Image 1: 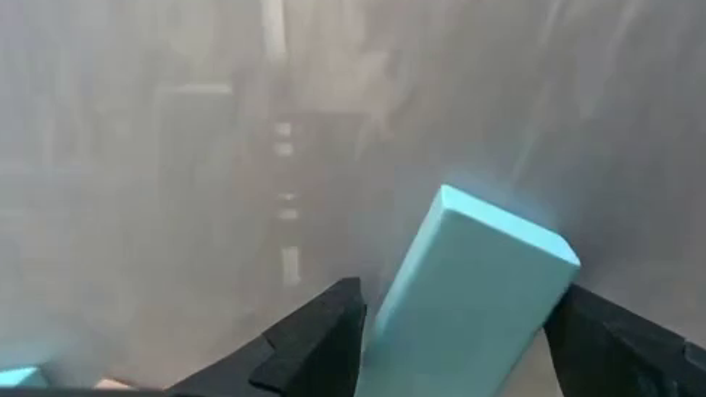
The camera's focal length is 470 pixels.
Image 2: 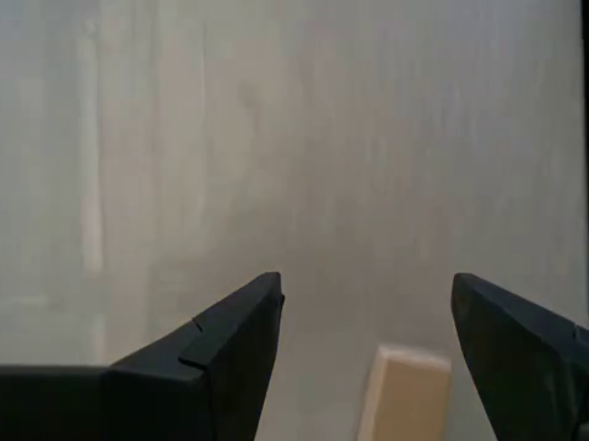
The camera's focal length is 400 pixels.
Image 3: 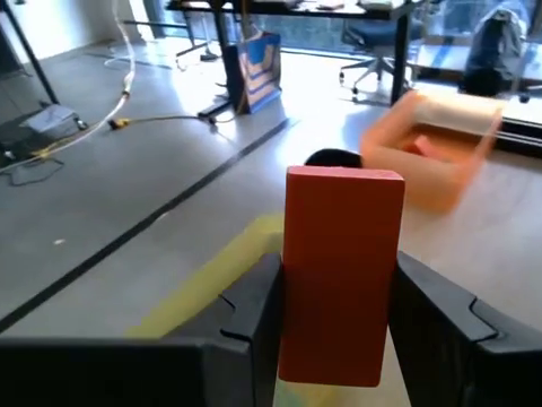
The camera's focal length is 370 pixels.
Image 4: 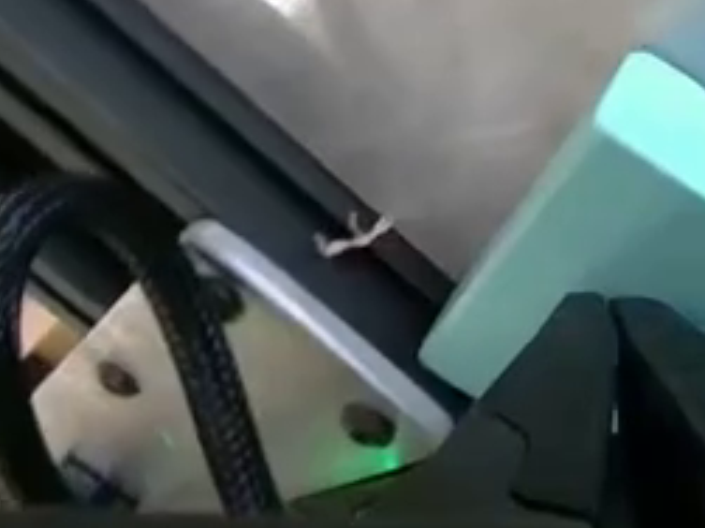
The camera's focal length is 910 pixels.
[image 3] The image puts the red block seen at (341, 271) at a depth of 9.2 cm.
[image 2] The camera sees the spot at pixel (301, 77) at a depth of 16.4 cm.
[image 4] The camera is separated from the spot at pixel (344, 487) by 16.6 cm.
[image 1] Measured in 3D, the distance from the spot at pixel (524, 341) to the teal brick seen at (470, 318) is 1.2 cm.
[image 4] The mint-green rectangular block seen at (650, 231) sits 9.8 cm from the camera.
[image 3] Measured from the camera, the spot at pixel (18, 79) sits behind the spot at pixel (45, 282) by 146.2 cm.
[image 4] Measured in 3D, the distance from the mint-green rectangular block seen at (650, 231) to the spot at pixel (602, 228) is 0.6 cm.
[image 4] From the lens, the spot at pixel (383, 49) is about 12.0 cm away.
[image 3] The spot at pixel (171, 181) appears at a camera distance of 214.1 cm.
